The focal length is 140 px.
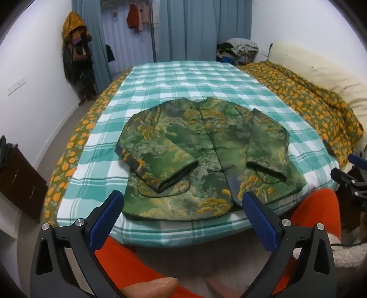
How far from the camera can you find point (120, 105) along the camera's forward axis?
72.2 cm

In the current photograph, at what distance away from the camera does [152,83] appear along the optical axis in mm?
930

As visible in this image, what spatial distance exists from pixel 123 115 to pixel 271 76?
4.373ft

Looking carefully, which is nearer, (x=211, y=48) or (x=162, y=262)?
(x=162, y=262)

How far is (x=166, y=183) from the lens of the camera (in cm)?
34.6

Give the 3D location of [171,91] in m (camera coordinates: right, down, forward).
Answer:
(-0.069, -0.367, 0.821)

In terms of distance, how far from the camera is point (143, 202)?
31.4cm

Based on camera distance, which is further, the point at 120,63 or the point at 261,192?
the point at 120,63

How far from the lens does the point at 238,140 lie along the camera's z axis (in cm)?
45.4

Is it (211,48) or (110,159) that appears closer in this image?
(110,159)

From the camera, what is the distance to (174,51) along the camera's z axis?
2.316m

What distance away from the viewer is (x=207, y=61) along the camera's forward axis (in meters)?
1.483

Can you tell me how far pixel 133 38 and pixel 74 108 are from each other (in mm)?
1984

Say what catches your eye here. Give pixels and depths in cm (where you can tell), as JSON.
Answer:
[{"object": "teal checked sheet", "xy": [183, 78], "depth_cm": 101.0}, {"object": "dark cabinet", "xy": [18, 174]}]

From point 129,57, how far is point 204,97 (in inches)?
116.69

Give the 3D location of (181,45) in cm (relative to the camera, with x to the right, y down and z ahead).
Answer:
(-1.6, -210.5, 223.8)

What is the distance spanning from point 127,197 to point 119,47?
3.507 m

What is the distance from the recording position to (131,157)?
400 millimetres
